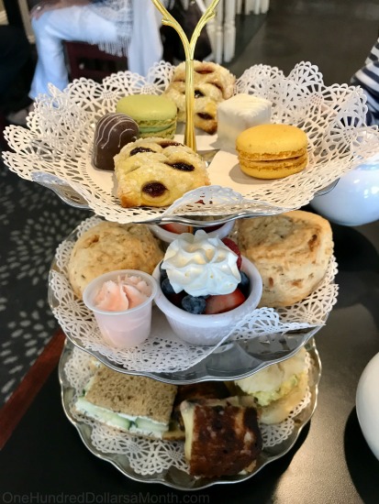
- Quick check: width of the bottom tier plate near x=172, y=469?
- 19.2 cm
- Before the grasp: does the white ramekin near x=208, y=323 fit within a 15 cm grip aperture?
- yes
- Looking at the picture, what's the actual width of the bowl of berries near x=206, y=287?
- 8.7 cm
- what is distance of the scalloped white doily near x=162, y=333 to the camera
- 58.5 cm
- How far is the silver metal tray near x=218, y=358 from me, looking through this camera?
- 56.9 cm
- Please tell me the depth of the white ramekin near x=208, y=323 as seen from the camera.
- 53.5 cm
